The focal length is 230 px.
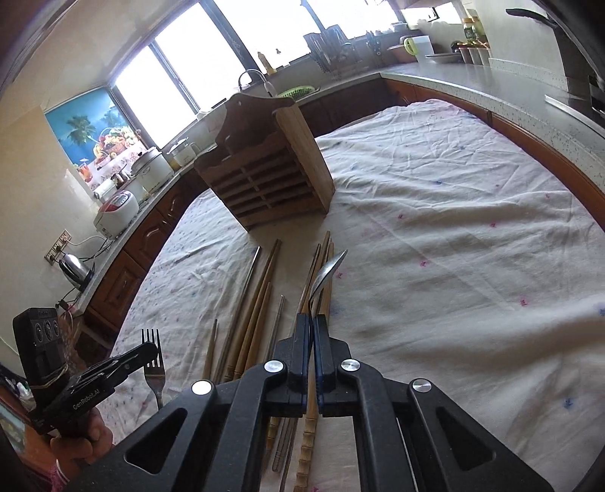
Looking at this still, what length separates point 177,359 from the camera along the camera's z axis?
219 millimetres

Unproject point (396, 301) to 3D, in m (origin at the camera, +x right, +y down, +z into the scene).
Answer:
(0.065, 0.031, 0.158)

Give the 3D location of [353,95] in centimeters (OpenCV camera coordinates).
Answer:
(23.2, -81.7, 93.9)

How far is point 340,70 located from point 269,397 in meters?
1.61

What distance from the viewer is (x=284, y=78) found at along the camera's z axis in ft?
4.11

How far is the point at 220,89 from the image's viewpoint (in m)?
1.43

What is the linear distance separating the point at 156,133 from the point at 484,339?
250.2 cm

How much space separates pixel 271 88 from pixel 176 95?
0.94 m

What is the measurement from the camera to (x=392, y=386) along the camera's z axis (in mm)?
70

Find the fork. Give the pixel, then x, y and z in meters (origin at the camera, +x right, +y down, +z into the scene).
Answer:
(155, 380), at (-0.155, 0.123, 0.176)

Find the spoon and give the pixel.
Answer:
(327, 274)

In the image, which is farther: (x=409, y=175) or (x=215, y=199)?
(x=215, y=199)

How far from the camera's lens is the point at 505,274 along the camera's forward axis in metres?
0.12

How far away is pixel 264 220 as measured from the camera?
313mm

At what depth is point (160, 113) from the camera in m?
1.50

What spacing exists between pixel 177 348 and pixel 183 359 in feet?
0.08

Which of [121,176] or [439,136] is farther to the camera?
[121,176]

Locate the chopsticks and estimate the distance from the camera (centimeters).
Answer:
(253, 314), 20.8 centimeters

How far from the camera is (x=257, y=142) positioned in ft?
0.76

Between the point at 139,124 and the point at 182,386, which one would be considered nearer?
the point at 182,386
